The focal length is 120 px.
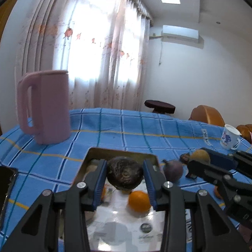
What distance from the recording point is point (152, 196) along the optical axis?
71 mm

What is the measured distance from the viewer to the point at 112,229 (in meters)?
0.123

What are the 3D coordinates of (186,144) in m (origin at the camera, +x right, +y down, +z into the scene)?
(0.227, 0.067, 0.401)

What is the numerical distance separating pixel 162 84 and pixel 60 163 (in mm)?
2607

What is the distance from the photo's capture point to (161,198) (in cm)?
6.6

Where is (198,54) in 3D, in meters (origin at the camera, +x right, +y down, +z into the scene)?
(1.566, -1.567, 1.850)

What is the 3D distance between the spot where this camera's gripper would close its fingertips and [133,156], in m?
0.126

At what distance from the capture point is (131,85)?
2117 mm

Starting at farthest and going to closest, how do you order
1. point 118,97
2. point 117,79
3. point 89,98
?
point 118,97, point 117,79, point 89,98

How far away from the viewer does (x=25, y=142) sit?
0.265 m

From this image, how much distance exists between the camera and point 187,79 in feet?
7.122

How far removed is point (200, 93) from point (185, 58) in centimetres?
81.8

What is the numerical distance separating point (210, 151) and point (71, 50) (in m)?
1.146

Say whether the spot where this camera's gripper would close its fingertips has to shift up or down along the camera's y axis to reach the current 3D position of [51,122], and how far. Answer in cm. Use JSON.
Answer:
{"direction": "up", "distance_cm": 5.4}

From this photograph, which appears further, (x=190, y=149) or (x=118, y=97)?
(x=118, y=97)

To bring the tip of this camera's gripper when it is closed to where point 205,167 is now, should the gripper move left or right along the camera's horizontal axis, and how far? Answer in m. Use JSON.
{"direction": "right", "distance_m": 0.084}

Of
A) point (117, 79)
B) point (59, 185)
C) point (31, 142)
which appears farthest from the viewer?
point (117, 79)

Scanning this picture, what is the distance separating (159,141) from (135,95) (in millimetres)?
2006

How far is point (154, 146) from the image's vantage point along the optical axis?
1.204 ft

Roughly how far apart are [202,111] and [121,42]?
4.933 ft

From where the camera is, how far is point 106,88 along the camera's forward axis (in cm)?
138.8

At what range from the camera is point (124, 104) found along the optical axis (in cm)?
207.5

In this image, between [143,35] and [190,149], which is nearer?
[190,149]

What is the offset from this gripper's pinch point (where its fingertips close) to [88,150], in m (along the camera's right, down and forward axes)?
(-0.076, 0.007, 0.102)

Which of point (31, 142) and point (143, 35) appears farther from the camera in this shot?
point (143, 35)

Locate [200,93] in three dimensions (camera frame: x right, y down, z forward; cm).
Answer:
(158.5, -71.9, 212.4)

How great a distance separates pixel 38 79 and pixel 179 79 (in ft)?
8.548
